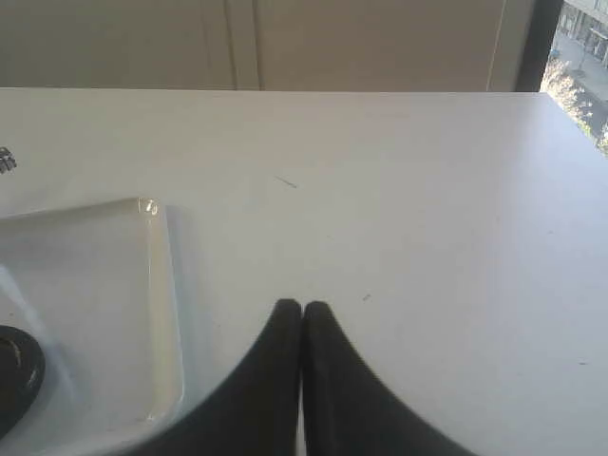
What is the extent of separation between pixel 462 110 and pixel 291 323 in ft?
1.77

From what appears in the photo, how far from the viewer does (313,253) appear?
1.239 ft

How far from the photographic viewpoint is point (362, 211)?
42.1cm

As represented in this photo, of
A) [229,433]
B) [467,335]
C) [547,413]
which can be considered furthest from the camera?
[467,335]

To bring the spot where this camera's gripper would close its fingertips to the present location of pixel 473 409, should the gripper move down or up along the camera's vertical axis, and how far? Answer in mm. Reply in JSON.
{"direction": "down", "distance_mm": 79}

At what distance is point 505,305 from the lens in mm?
325

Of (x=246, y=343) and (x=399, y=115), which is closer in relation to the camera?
(x=246, y=343)

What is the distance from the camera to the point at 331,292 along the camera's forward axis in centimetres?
34.2

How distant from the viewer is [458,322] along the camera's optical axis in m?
0.32

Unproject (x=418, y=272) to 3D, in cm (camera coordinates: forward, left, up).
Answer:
(35.5, -8.7, -4.8)

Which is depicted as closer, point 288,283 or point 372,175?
point 288,283

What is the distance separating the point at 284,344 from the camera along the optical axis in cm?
9.2

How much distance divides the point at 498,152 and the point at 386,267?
0.723 feet

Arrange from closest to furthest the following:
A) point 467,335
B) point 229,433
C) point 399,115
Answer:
1. point 229,433
2. point 467,335
3. point 399,115

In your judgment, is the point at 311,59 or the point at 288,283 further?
the point at 311,59

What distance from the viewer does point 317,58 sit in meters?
0.74

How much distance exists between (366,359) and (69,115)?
0.53 meters

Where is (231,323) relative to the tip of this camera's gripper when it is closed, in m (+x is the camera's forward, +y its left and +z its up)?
(0.202, 0.051, -0.045)

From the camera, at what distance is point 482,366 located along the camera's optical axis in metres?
0.29

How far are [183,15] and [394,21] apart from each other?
1.045 ft

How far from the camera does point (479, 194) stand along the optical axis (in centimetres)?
43.5

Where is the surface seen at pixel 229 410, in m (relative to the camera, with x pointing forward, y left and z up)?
(0.071, 0.011, -0.030)

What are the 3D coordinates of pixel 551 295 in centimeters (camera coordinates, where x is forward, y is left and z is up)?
(33.0, -17.3, -6.1)

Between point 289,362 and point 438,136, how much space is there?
48.3 cm

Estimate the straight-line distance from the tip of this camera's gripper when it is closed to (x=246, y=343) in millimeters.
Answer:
200

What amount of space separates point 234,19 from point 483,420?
2.110 ft

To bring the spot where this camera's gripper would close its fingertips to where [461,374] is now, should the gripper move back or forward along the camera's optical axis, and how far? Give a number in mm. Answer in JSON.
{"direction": "forward", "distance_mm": 163}
